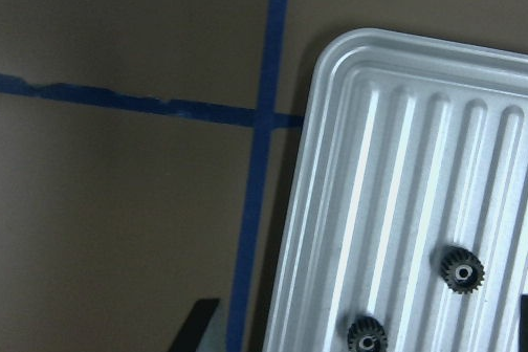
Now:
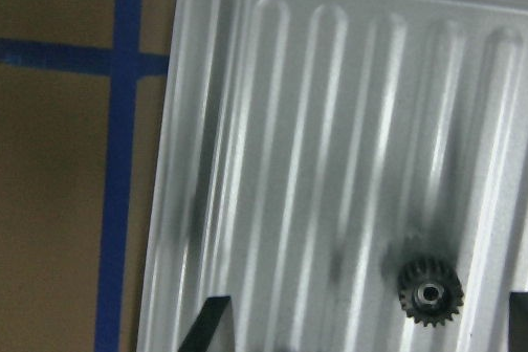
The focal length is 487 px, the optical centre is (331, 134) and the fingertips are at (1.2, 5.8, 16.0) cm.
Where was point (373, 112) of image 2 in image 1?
[429, 156]
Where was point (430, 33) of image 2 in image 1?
[467, 107]
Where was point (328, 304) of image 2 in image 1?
[394, 281]
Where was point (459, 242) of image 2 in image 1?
[480, 240]
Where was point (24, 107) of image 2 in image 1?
[191, 146]
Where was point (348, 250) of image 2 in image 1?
[409, 246]
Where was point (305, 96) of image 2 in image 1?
[385, 145]
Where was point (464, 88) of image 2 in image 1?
[486, 142]
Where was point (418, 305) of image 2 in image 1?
[456, 280]
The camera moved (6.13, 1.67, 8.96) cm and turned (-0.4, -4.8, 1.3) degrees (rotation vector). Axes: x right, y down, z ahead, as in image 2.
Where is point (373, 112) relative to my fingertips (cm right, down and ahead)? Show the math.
Same point in image 1: (429, 156)
Lens distortion: small
With the camera's turn undone = (429, 156) rotated by (0.4, 4.8, -1.3) degrees = (473, 150)
Disparity in x = 473 - 373 = 100 px
Pixels from centre = 473 - 331 = 142 px
Depth = (focal length * move right - pixels from centre * move ahead) / disparity = (487 * 6.13 - 142 * 8.96) / 100 = (2985.31 - 1272.32) / 100 = 1712.99 / 100 = 17.1 cm
Right of the camera = (x - centre x) * depth / focal length = (373 - 331) * 17.1 / 487 = 1.5 cm
Down from the camera = (y - centre y) * depth / focal length = (112 - 134) * 17.1 / 487 = -0.8 cm
From the fingertips = (right, down, depth) - fingertips = (1.5, -0.8, 17.1) - (1.2, 5.8, 16.0) = (0.3, -6.6, 1.1) cm
Is that point where the fingertips would close? no
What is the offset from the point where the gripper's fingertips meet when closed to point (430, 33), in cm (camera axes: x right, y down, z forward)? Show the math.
Same point in image 1: (467, 107)
Lens distortion: small
With the camera's turn undone = (467, 107) rotated by (0.4, 4.8, -1.3) degrees = (511, 99)
Disparity in x = 511 - 430 = 81 px
Pixels from centre = 511 - 331 = 180 px
Depth = (focal length * move right - pixels from centre * move ahead) / disparity = (487 * 6.13 - 180 * 8.96) / 81 = (2985.31 - 1612.8) / 81 = 1372.51 / 81 = 16.9 cm
Right of the camera = (x - centre x) * depth / focal length = (430 - 331) * 16.9 / 487 = 3.4 cm
Down from the camera = (y - centre y) * depth / focal length = (33 - 134) * 16.9 / 487 = -3.5 cm
From the fingertips = (right, down, depth) - fingertips = (3.4, -3.5, 16.9) - (1.2, 5.8, 16.0) = (2.2, -9.3, 0.9) cm
Is that point where the fingertips would close? no
